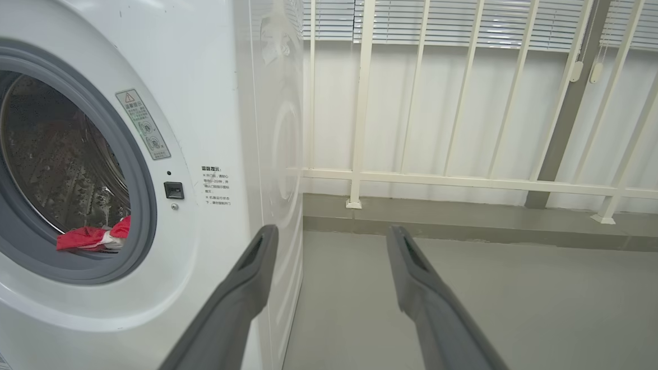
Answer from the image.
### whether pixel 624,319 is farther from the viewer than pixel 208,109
yep

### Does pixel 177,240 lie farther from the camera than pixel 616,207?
nope

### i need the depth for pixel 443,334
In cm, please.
around 6.4 cm

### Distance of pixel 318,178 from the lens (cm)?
around 148.4 cm

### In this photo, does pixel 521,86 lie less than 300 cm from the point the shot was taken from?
yep

